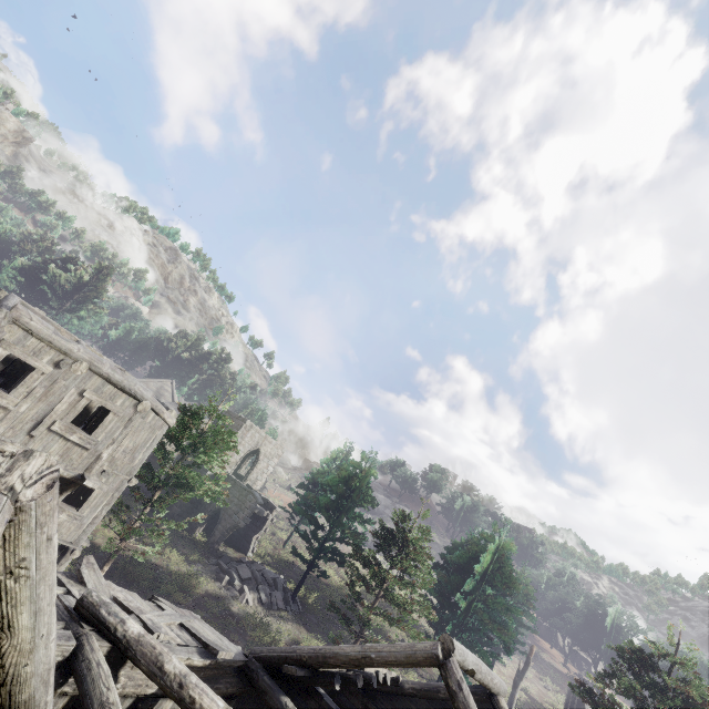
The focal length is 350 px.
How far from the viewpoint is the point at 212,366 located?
6512 centimetres

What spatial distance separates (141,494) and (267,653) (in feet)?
35.1

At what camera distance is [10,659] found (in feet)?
8.70

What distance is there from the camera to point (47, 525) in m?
2.22

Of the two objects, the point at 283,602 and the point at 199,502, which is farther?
the point at 199,502

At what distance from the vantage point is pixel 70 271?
45906mm

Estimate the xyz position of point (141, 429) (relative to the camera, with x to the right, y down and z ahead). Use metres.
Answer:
(-8.63, 3.03, 14.35)

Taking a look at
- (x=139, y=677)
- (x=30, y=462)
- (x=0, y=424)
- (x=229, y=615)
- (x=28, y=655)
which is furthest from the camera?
(x=229, y=615)

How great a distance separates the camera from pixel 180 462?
17.1 m

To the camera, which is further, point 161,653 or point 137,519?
point 137,519

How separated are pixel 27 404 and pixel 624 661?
28.8 meters

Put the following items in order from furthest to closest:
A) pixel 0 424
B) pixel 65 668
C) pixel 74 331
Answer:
pixel 74 331 → pixel 0 424 → pixel 65 668

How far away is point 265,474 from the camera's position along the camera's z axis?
34.2 m

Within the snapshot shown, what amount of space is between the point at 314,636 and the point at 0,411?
2094 centimetres

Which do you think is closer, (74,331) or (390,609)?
(390,609)

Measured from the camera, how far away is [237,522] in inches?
1037

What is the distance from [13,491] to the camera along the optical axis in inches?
79.9

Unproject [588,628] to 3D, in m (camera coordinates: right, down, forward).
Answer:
(35.71, 41.79, 54.03)

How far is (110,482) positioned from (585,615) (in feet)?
233

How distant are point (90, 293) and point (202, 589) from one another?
40821 mm

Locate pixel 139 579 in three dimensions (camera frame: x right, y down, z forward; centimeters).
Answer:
(-1118, 1170, 1839)

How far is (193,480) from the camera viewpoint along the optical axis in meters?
16.9

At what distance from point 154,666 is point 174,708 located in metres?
2.64
